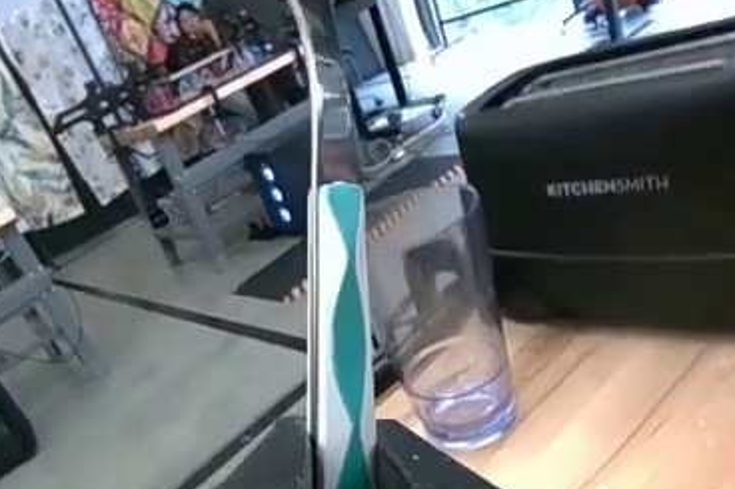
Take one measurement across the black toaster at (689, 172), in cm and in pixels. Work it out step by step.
Actual span ≈ 19.6 cm
Edge pixels: (659, 34), (724, 332)
Span in the image = √((724 − 659)² + (332 − 34)²) = 305 px
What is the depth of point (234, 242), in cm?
385.4
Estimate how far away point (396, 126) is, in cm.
424.2
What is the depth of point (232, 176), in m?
3.742
